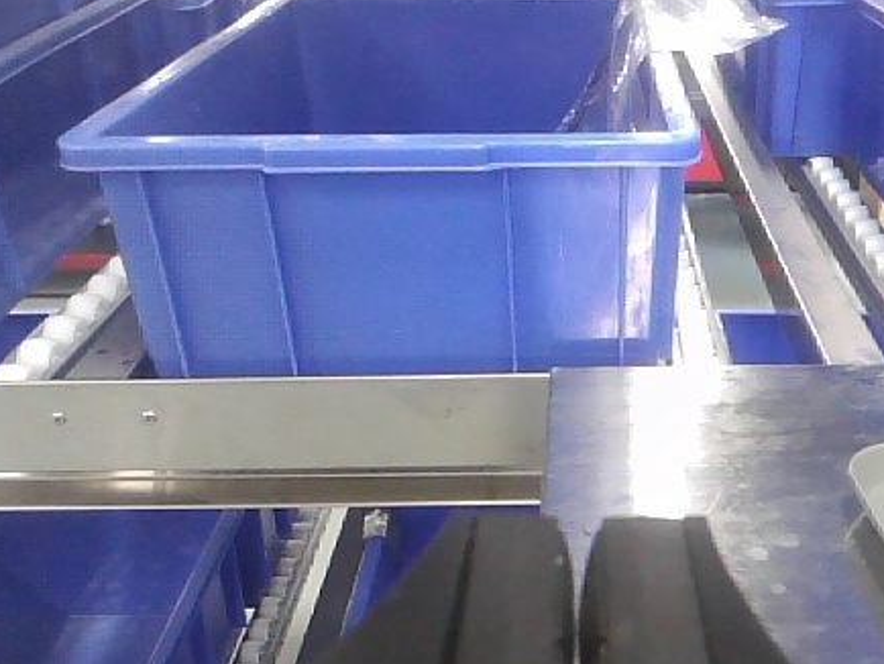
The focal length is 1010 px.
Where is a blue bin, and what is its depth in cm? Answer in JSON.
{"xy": [345, 192], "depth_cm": 56.1}
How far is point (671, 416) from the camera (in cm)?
51.1
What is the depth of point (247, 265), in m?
0.586
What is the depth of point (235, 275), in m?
0.589
